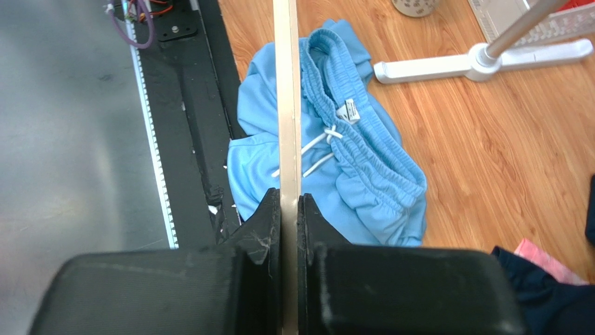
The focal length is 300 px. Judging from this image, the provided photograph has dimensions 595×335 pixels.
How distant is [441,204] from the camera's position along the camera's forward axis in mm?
464

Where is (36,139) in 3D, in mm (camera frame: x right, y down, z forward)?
(-415, -44, 477)

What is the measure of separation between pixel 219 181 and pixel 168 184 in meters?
0.078

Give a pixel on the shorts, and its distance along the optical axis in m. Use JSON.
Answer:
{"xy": [363, 168], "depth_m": 0.405}

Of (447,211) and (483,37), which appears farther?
(483,37)

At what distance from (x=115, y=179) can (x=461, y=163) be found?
1.798 ft

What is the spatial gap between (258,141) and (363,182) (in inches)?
6.65

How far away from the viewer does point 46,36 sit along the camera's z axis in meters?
0.519

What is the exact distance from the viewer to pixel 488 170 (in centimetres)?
47.6

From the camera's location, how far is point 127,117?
1.597ft

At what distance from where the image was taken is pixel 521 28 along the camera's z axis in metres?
0.407

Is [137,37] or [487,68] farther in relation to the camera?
[137,37]

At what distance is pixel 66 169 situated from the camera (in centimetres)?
46.8

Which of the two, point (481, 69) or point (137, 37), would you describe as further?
point (137, 37)

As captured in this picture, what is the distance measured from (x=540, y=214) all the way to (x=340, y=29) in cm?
42.8

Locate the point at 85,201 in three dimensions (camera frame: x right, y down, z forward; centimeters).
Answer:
(-32.0, 5.3, 45.7)

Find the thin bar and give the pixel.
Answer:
(287,104)

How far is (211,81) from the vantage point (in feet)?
1.661

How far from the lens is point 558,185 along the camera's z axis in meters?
0.472
